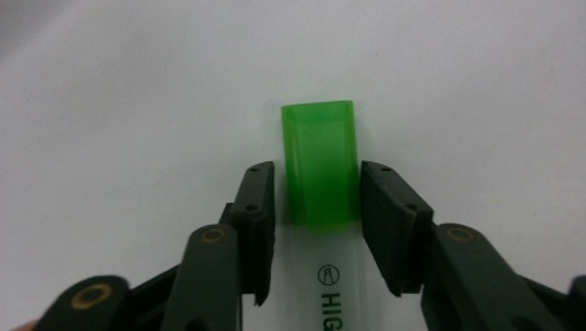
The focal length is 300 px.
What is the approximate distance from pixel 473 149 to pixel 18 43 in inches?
6.76

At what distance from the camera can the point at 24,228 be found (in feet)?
0.371

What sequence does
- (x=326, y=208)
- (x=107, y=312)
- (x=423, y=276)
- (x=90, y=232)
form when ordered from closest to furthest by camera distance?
(x=107, y=312) < (x=423, y=276) < (x=326, y=208) < (x=90, y=232)

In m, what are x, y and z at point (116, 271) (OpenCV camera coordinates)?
(-0.068, 0.040, 0.114)

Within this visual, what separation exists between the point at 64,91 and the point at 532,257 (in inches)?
7.40

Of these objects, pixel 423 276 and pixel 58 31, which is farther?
pixel 58 31

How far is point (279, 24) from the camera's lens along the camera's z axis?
0.355ft

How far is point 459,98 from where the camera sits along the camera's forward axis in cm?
11.1

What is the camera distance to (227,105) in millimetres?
110

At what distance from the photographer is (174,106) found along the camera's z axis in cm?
11.0

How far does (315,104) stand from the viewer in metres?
0.093

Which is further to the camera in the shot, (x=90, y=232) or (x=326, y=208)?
(x=90, y=232)

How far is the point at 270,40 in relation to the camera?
0.356 feet

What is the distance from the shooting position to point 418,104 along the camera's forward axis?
0.111 m

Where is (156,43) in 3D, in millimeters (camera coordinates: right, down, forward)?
(-50, -45, 108)

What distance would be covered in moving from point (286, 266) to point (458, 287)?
0.057 meters

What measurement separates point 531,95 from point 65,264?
0.614 feet

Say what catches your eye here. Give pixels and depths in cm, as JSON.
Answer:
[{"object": "highlighter", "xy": [321, 207], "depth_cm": 9.3}]
